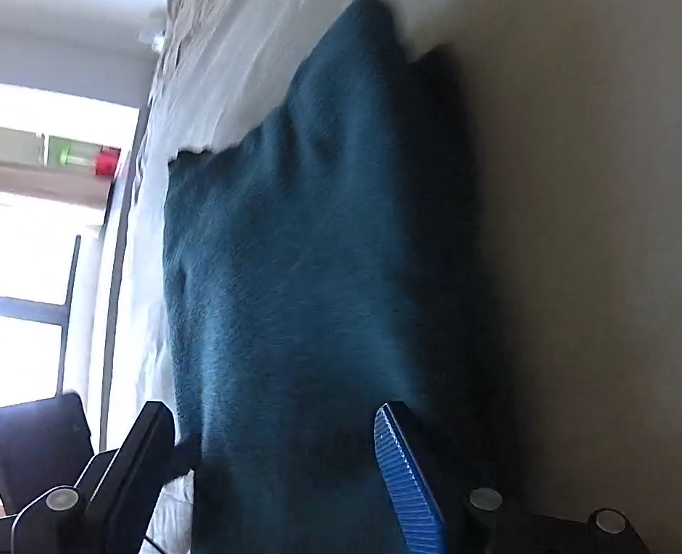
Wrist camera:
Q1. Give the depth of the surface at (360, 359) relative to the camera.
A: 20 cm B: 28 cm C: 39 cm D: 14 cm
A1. D: 14 cm

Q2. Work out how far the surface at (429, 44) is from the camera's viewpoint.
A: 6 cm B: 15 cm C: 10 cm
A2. B: 15 cm

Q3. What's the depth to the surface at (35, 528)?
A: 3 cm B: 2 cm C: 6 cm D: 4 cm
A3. C: 6 cm

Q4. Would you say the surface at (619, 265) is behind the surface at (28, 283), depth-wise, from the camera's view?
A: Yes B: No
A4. B: No

